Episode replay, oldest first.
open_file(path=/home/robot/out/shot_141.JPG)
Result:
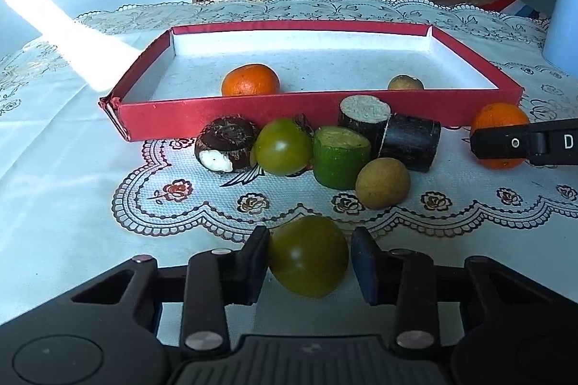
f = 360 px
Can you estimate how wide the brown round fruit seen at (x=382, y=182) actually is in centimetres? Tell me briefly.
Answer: Close to 3.1cm.
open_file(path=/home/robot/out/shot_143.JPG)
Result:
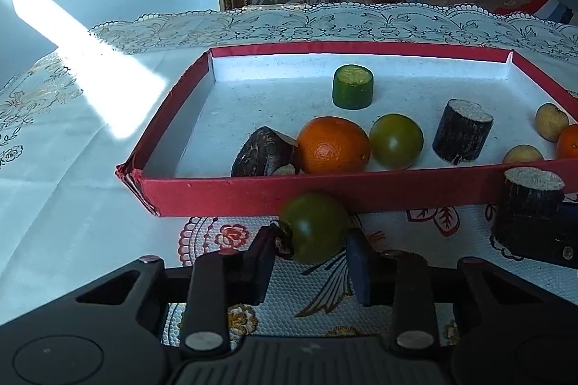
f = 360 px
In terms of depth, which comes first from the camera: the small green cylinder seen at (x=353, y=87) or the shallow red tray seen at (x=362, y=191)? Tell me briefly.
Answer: Closer: the shallow red tray
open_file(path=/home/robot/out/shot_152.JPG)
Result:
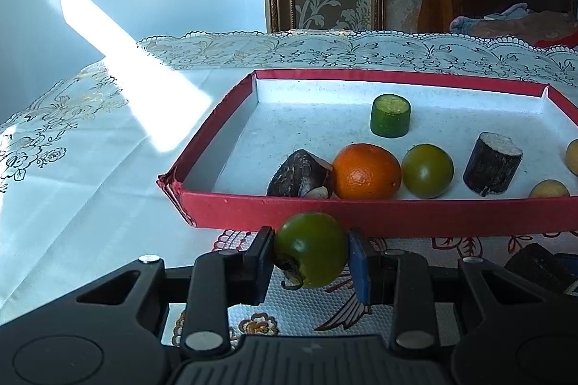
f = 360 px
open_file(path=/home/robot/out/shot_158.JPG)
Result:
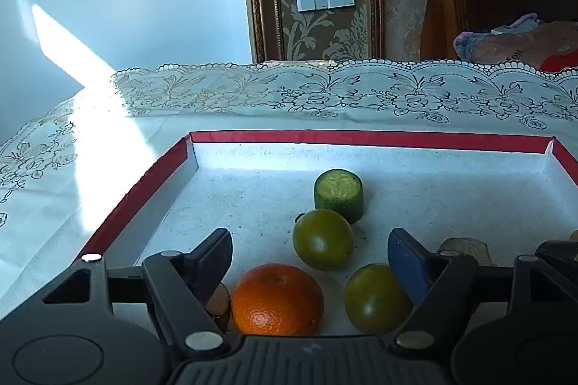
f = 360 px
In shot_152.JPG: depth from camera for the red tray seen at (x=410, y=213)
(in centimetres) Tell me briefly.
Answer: About 17.9cm.
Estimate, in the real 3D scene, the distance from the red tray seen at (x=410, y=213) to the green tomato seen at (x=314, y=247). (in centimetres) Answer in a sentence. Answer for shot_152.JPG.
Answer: That's roughly 6.3cm.
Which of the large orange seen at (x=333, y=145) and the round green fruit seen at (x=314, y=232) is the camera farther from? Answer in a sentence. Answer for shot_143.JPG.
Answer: The large orange is further away.
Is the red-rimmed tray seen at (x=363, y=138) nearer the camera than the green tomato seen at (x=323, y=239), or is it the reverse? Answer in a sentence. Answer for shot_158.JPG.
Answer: The green tomato is closer to the camera.
